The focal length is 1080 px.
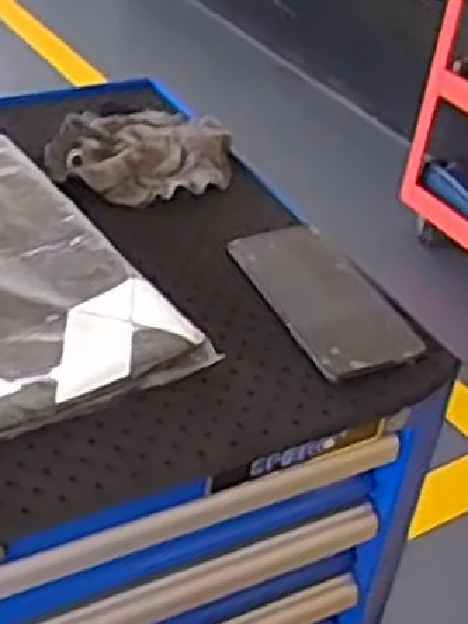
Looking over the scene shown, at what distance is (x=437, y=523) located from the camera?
204.4cm

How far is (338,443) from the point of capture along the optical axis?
709 millimetres

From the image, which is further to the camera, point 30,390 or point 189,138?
point 189,138

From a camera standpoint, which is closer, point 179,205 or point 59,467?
point 59,467

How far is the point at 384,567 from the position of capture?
0.852 m

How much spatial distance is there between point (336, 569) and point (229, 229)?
10.71 inches

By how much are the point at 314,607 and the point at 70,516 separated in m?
0.325

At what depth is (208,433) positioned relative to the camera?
660 mm

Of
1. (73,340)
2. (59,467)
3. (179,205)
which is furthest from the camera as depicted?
(179,205)

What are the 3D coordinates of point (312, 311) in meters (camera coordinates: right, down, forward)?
(0.053, -0.001, 0.741)

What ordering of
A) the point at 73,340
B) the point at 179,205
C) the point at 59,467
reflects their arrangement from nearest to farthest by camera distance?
the point at 59,467
the point at 73,340
the point at 179,205

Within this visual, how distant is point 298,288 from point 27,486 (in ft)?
0.812

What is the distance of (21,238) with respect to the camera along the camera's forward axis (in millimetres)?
771

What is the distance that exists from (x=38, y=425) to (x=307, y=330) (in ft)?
0.649

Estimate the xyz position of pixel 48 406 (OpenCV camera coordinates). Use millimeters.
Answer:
(-111, 56, 642)

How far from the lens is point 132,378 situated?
0.672m

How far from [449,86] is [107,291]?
1928 mm

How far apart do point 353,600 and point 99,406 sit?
31.4 cm

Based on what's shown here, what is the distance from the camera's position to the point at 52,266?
747mm

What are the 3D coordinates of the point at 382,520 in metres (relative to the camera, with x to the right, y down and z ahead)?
(0.108, 0.152, 0.811)

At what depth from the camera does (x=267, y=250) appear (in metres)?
0.807

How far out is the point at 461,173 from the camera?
252.6 cm
